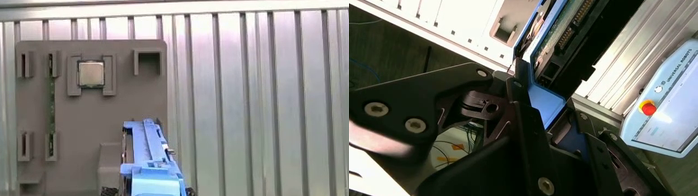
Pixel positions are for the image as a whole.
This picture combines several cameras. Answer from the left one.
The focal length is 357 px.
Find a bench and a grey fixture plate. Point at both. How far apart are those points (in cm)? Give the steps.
Bench: pixel (290, 104), depth ≈ 50.2 cm
Grey fixture plate: pixel (92, 104), depth ≈ 48.4 cm
Gap in the image plane ≈ 28.0 cm
Depth gap = 50.2 - 48.4 = 1.8 cm
Straight-line distance = sqrt(gap in the image plane^2 + depth gap^2) = sqrt(28.0^2 + 1.8^2) = 28.1 cm
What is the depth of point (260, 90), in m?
0.502
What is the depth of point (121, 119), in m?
0.486
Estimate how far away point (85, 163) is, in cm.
48.4
